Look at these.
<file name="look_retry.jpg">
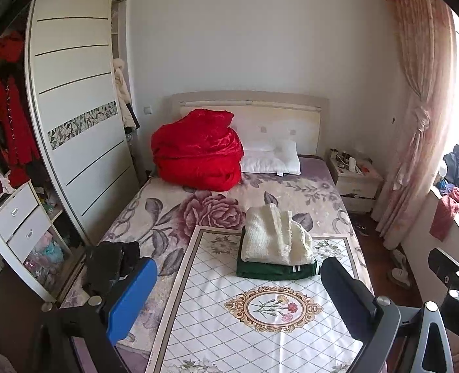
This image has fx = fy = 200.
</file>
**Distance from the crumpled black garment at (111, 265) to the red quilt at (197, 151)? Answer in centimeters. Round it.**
Around 82 cm, point to point.

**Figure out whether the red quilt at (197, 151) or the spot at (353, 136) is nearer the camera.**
the red quilt at (197, 151)

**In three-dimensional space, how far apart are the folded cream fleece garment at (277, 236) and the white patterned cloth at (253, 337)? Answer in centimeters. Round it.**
Just about 42 cm.

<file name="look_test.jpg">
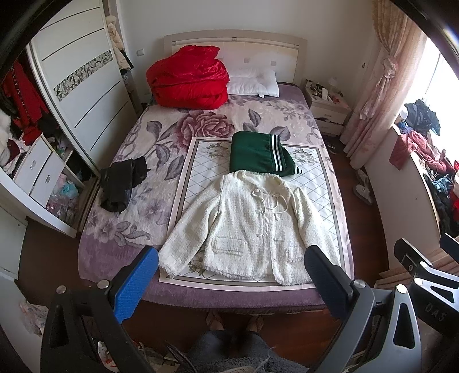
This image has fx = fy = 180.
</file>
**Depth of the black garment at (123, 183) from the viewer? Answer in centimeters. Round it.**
It's about 81 cm away.

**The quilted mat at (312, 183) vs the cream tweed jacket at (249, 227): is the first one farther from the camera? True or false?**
true

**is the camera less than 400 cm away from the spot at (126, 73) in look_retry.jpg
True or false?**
true

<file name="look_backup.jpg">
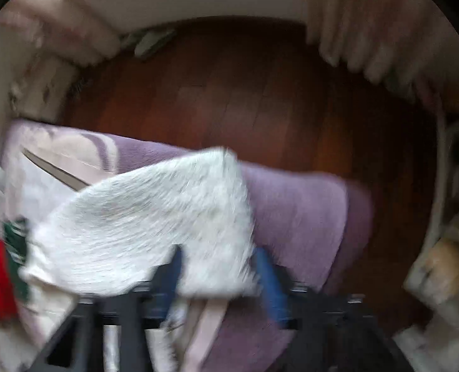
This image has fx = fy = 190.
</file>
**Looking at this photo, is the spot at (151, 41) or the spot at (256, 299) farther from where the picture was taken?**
That would be the spot at (151, 41).

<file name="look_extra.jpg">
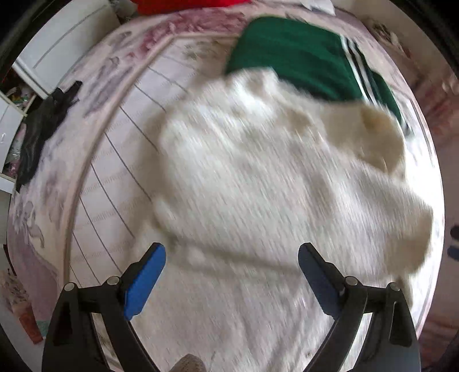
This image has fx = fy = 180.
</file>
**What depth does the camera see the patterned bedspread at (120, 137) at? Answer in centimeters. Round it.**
Looks like 25 cm.

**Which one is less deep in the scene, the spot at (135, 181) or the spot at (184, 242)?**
The spot at (184, 242) is closer.

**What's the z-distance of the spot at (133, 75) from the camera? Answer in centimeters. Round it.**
About 30 cm.

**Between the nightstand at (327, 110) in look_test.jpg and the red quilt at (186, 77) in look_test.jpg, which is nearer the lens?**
The red quilt.

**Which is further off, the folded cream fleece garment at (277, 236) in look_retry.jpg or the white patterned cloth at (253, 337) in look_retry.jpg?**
Probably the folded cream fleece garment.

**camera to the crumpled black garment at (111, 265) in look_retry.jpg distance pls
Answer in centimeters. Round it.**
Approximately 74 cm.

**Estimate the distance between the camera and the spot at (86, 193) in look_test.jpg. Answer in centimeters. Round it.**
129 cm, roughly.

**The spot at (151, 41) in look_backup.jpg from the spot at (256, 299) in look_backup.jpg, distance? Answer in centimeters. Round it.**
The distance is about 108 cm.

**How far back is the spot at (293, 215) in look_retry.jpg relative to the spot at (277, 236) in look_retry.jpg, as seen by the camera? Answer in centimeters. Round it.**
Around 29 cm deeper.

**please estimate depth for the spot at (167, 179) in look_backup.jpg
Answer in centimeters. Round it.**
The spot at (167, 179) in look_backup.jpg sits about 14 cm away.

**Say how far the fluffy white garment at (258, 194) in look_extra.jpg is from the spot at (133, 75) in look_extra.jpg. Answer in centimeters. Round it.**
~41 cm

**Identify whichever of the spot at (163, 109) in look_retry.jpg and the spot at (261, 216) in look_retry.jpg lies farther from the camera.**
The spot at (163, 109) in look_retry.jpg is more distant.

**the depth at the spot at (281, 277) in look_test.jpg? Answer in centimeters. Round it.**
63 cm from the camera.

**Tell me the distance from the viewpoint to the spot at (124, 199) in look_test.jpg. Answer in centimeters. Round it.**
Somewhere near 76 cm.

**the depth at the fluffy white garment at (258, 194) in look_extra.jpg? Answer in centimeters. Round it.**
Estimated at 18 cm.

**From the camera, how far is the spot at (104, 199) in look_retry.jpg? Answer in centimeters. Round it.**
Close to 155 cm.

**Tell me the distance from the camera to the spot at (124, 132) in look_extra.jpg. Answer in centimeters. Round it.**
Depth: 26 cm.

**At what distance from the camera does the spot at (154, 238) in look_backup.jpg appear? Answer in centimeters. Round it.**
It's 13 cm away.

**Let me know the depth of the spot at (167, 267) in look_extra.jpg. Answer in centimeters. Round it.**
It's roughly 20 cm from the lens.

